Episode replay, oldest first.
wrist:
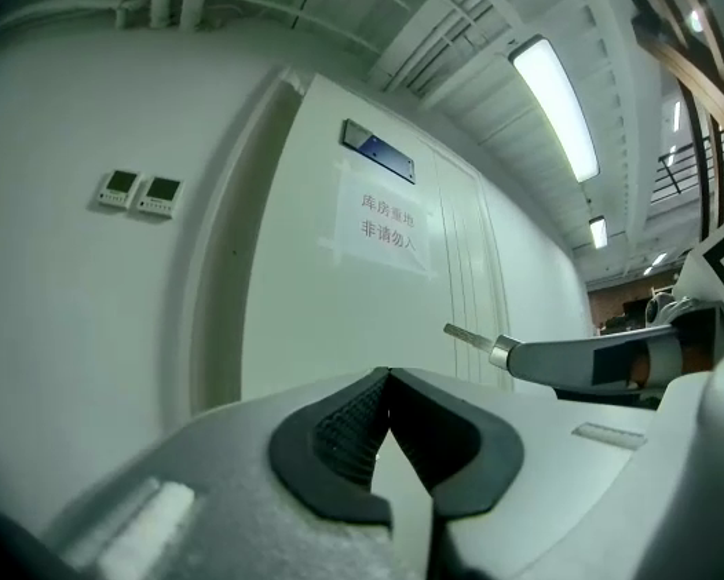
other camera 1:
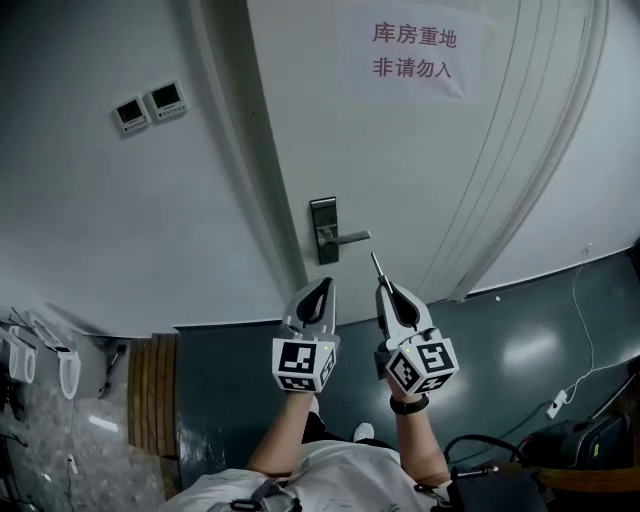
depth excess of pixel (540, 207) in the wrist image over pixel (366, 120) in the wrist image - 119.0 cm
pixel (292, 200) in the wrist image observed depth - 38.3 cm
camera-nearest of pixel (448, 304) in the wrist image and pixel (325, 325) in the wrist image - pixel (325, 325) in the wrist image
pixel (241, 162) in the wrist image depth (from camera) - 38.5 cm
